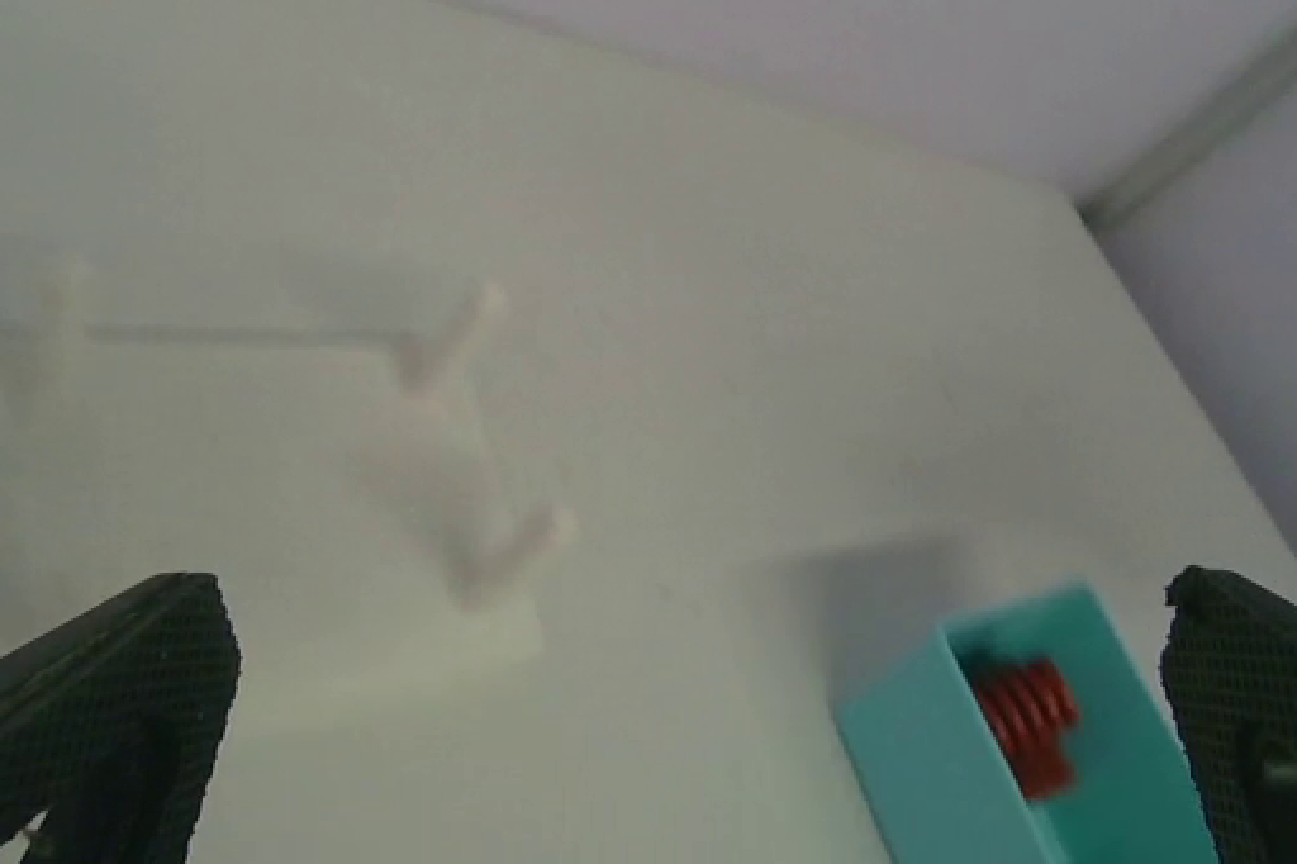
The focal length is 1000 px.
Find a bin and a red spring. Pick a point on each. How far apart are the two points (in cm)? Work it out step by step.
Bin: pixel (989, 781), depth ≈ 32.2 cm
Red spring: pixel (1027, 720), depth ≈ 38.9 cm
Offset across the image ≈ 3.7 cm
Depth offset = 38.9 - 32.2 = 6.7 cm
Distance = √(offset across the image² + depth offset²) = √(3.7² + 6.7²) = 7.7 cm
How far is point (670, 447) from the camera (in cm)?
42.7
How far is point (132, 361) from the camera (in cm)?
30.4
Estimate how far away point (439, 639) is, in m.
0.307
